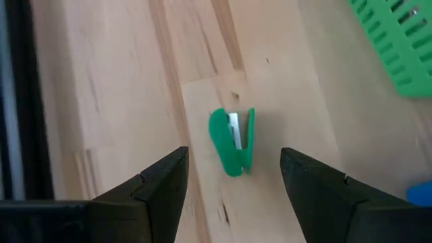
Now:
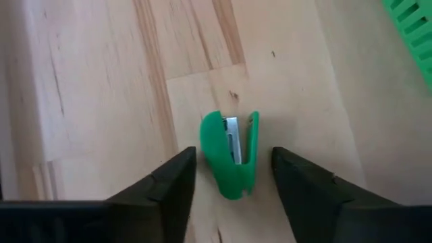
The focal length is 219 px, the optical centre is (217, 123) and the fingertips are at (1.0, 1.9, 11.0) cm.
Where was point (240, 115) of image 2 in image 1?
[240, 111]
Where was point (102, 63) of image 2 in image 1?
[129, 70]
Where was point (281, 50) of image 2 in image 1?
[273, 57]
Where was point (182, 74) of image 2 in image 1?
[193, 79]
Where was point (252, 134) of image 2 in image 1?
[249, 126]
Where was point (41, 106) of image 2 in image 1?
[81, 105]
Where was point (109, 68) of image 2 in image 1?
[134, 74]
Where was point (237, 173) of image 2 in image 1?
[237, 156]
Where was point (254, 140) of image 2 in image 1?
[251, 131]
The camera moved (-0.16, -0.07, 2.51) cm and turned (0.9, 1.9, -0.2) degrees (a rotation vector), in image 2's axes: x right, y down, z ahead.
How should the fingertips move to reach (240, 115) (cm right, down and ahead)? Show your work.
In image 1: (240, 111)
Lens distortion: small
Corrected for the turn = (240, 111) rotated by (-0.9, -1.9, 0.2) degrees = (233, 115)
Disparity in x = 233 - 240 = -7 px, too small to triangulate
Depth by eye ~ 10.7 cm
Right of the camera = (x - centre x) * depth / focal length = (240 - 217) * 10.7 / 219 = 1.1 cm
Down from the camera = (y - centre y) * depth / focal length = (115 - 123) * 10.7 / 219 = -0.4 cm
Offset = (right, down, depth) - fingertips = (1.1, -0.4, 10.7) - (1.0, 1.9, 11.0) = (0.1, -2.3, -0.3) cm
If I closed now, would that point be between the fingertips? no
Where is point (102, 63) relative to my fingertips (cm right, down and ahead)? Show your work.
In image 1: (129, 70)
Lens distortion: small
Corrected for the turn = (129, 70) rotated by (-0.9, -1.9, 0.2) degrees = (121, 73)
Disparity in x = 121 - 102 = 19 px
Pixels from centre = 121 - 217 = -96 px
Depth = (focal length * move right - pixels from centre * move ahead) / disparity = (219 * (-0.16) - (-96) * 2.51) / 19 = (-35.04 - (-240.96)) / 19 = 205.92 / 19 = 10.8 cm
Right of the camera = (x - centre x) * depth / focal length = (102 - 217) * 10.8 / 219 = -5.7 cm
Down from the camera = (y - centre y) * depth / focal length = (63 - 123) * 10.8 / 219 = -3.0 cm
Offset = (right, down, depth) - fingertips = (-5.7, -3.0, 10.8) - (1.0, 1.9, 11.0) = (-6.7, -4.9, -0.2) cm
If I closed now, would that point be between the fingertips? no
